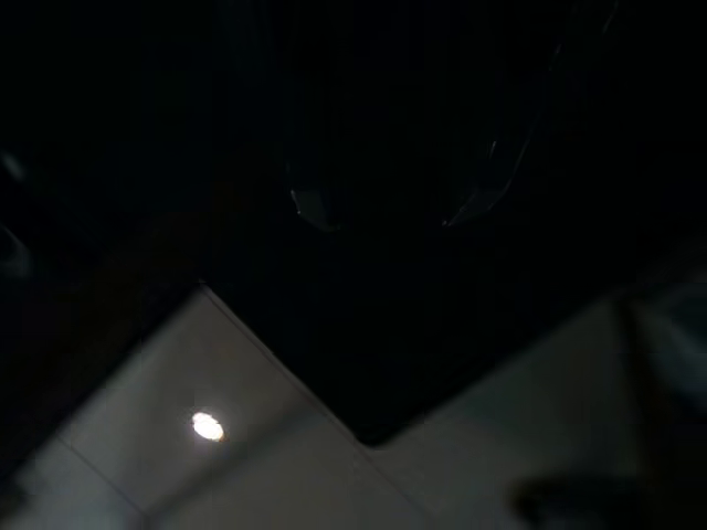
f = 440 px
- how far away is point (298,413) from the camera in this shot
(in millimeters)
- That's 862 millimetres.
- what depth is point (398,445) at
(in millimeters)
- Approximately 846 millimetres.
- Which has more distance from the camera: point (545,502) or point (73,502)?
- Point (73,502) is farther.
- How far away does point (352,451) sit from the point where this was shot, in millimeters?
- That's 872 millimetres.
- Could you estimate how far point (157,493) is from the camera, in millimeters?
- Around 1036 millimetres.
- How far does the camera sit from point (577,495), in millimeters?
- Point (577,495) sits about 836 millimetres away.
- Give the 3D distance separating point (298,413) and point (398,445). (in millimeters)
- Around 204 millimetres.
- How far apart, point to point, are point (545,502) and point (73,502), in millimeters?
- My estimate is 1145 millimetres.
